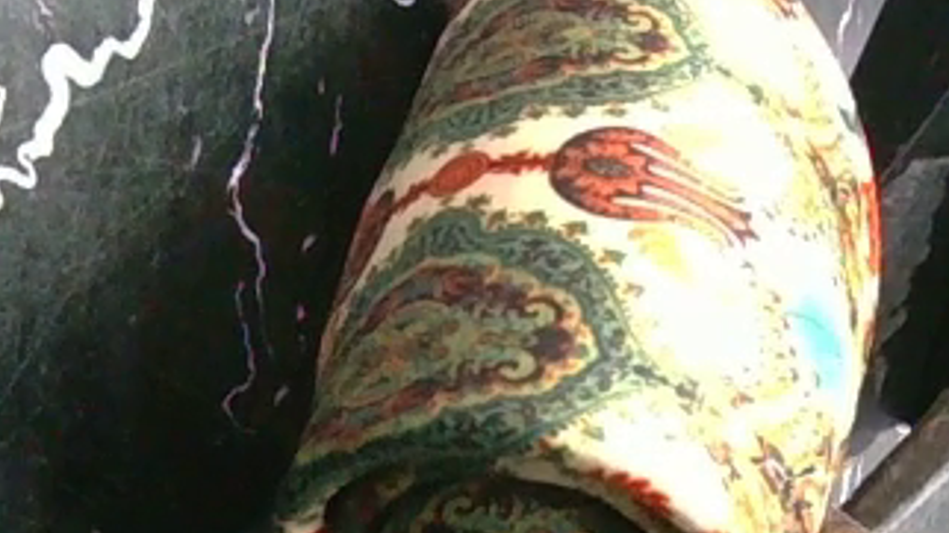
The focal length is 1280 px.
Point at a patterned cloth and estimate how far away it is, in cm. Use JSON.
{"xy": [599, 331], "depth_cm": 10.1}
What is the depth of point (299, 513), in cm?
10.6
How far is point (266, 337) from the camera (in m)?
0.13
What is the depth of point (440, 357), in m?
0.10
